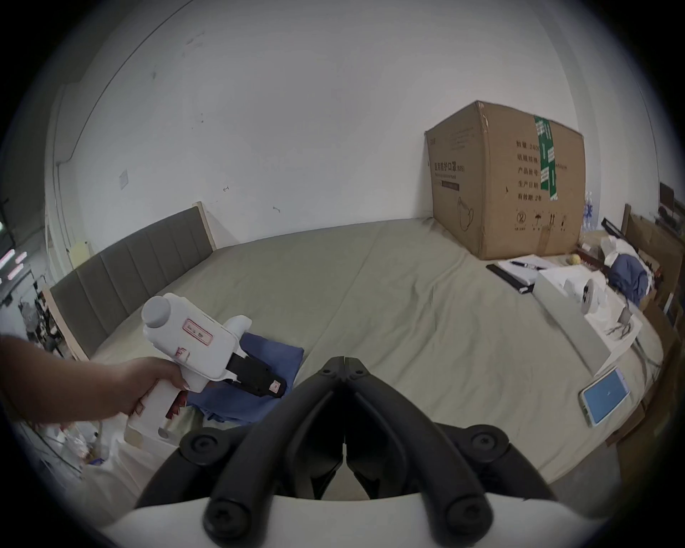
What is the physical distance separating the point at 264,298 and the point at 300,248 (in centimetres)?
39.4

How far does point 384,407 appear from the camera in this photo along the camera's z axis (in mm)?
62

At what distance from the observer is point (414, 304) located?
1.391 feet

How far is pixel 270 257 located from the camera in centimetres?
87.3

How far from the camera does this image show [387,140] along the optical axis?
92.3cm

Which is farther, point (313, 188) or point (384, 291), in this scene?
point (313, 188)

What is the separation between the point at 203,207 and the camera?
1198mm

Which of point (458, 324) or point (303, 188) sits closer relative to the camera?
point (458, 324)

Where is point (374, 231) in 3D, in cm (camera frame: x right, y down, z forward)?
(15.7, -20.9, 95.4)

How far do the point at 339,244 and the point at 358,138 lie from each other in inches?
24.15

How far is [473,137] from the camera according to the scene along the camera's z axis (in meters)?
0.432

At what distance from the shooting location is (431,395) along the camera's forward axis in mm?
238

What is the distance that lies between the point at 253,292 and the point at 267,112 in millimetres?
1053

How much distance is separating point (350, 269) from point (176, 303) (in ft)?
1.634

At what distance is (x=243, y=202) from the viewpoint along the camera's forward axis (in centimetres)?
116.4

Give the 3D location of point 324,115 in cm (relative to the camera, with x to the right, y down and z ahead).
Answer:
(-9.7, -86.8, 88.4)

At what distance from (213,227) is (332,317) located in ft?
4.285

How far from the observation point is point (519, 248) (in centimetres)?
50.6

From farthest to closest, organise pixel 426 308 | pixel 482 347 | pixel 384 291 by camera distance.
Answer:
pixel 384 291 → pixel 426 308 → pixel 482 347

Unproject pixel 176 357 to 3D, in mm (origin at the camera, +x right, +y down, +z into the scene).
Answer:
(-180, 90, 160)

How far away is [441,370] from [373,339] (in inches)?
5.32

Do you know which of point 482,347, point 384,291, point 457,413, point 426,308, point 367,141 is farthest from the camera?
point 367,141

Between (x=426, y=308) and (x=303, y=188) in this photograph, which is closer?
(x=426, y=308)
